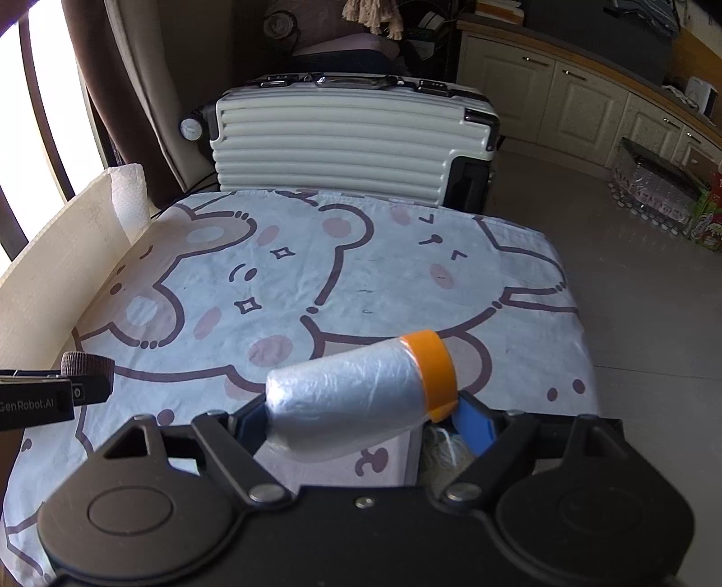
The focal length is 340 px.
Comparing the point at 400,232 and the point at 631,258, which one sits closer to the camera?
the point at 400,232

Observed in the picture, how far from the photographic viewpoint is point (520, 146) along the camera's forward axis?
3.799 feet

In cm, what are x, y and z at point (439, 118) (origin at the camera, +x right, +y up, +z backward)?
(10.6, 28.7, -43.1)

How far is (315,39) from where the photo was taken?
1.813 ft

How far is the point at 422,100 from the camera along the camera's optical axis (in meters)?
0.430

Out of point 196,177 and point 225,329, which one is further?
point 196,177

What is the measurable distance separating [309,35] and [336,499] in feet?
2.658

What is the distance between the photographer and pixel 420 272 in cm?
44.3

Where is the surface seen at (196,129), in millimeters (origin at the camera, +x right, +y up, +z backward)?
(-304, 324, -474)

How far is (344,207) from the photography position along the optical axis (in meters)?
0.525

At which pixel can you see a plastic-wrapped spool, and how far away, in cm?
(356, 398), 11.7 cm

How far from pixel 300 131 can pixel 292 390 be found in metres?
0.485

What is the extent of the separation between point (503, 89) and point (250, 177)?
1.048 metres

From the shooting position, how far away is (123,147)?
44.5 cm

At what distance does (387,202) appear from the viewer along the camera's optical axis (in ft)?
1.728

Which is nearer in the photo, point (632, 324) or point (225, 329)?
point (225, 329)

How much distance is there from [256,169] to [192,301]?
0.910 ft

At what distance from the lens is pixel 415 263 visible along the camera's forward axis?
17.87 inches
